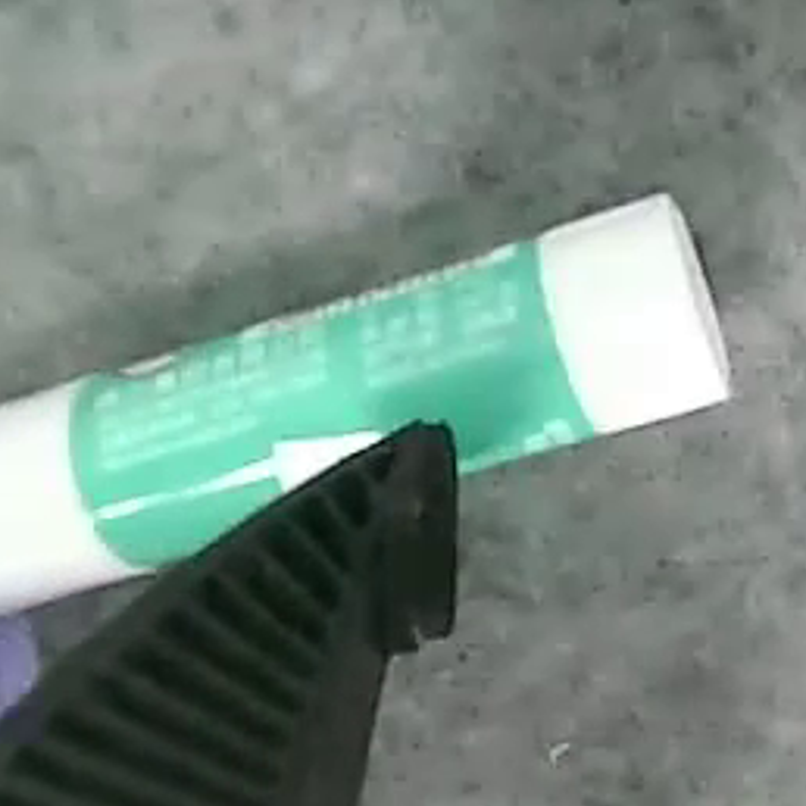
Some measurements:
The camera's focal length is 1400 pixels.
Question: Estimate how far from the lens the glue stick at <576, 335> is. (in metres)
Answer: About 0.123 metres.

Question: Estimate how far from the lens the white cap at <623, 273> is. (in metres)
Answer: About 0.123 metres.

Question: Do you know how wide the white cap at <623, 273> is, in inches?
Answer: About 0.6 inches.

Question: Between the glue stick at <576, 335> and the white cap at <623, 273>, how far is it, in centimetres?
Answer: About 0.7 centimetres.

